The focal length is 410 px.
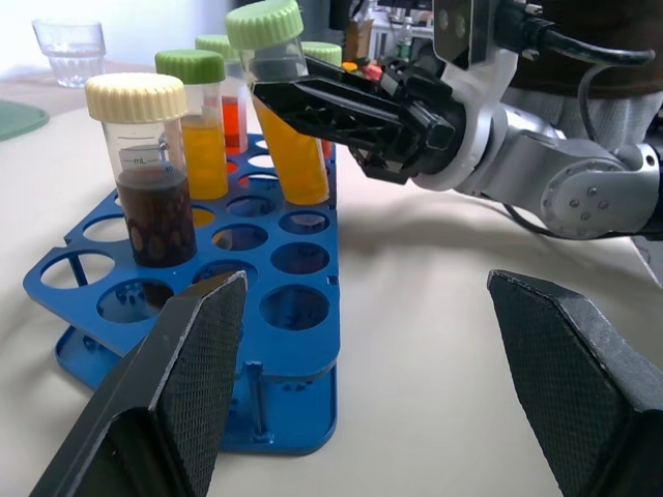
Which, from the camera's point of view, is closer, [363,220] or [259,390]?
[259,390]

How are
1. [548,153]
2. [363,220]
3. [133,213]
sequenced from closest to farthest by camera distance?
[133,213], [548,153], [363,220]

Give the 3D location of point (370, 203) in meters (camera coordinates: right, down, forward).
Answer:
(0.032, -0.039, 0.344)

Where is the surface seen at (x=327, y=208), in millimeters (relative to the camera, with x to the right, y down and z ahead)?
(-2, -24, 237)

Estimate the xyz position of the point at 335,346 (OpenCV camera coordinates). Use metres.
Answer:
(0.001, 0.034, 0.147)

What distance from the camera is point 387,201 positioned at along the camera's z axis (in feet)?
1.143

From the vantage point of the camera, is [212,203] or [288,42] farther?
[212,203]

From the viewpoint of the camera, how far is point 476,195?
0.273 metres

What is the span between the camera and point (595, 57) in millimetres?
166

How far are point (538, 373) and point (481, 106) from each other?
17.3 cm

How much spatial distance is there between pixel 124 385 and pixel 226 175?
0.202m

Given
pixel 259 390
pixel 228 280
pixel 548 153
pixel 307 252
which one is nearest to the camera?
pixel 228 280

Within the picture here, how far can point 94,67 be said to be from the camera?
60.7 centimetres

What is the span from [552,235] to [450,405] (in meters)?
0.199

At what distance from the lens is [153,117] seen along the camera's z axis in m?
0.145

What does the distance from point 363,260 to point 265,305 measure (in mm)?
114

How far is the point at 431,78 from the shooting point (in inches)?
8.45

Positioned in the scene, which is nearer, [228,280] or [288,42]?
[228,280]

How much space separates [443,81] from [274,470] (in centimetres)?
20.4

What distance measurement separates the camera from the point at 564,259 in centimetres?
29.3

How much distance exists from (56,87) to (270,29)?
57.9 centimetres

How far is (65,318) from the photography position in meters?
0.151

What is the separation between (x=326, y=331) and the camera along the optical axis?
15.3 centimetres
